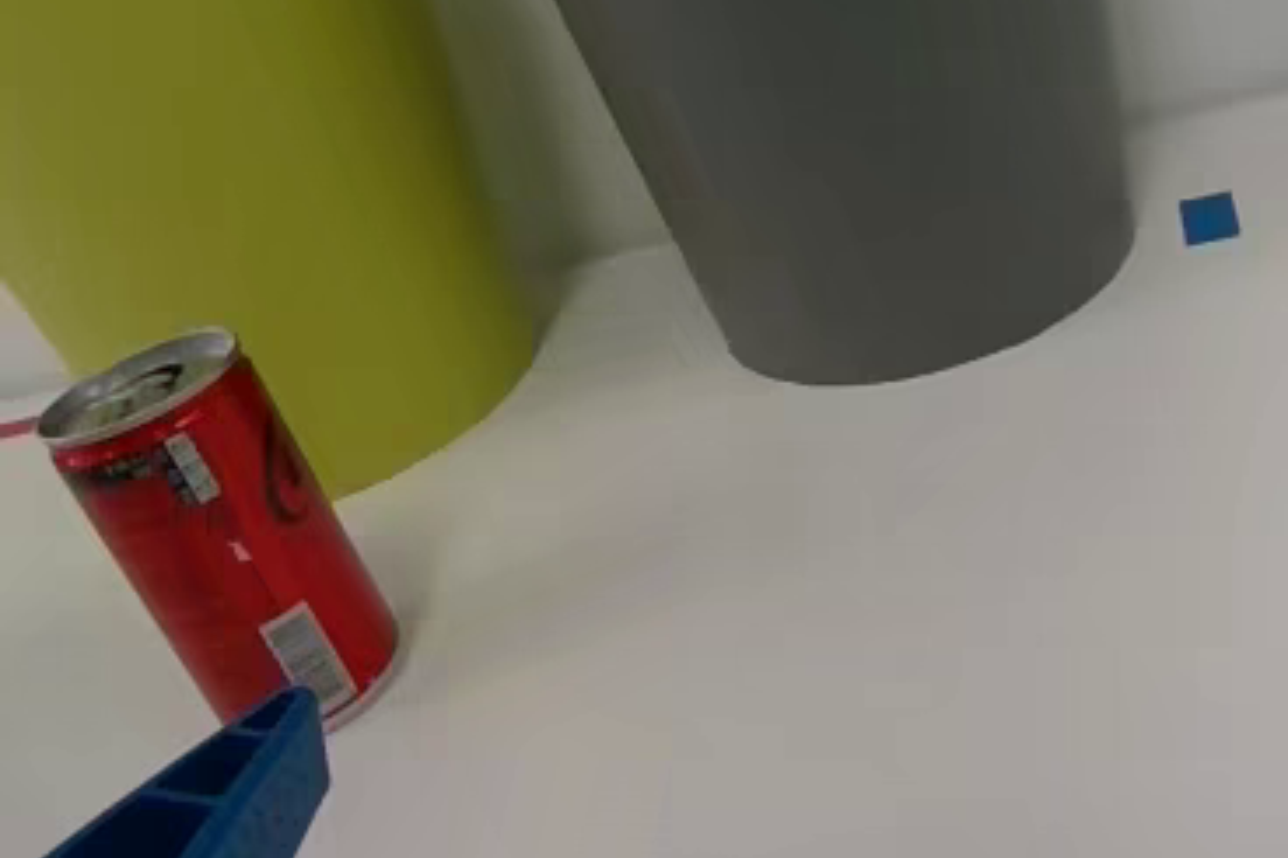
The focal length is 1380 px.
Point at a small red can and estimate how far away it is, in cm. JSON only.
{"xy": [232, 541], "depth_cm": 34.2}
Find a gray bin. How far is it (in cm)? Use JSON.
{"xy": [845, 1], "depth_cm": 38.9}
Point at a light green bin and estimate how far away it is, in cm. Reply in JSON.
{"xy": [218, 120], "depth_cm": 43.4}
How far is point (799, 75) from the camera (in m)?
0.401
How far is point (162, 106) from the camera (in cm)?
42.5
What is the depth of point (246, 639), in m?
0.351
